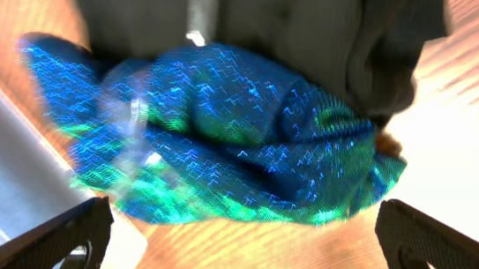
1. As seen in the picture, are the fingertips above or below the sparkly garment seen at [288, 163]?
Below.
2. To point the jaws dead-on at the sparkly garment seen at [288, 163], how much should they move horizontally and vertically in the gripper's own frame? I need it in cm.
2.5cm to the right, 2.5cm down.
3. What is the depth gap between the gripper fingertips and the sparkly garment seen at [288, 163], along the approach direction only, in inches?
2.5in.
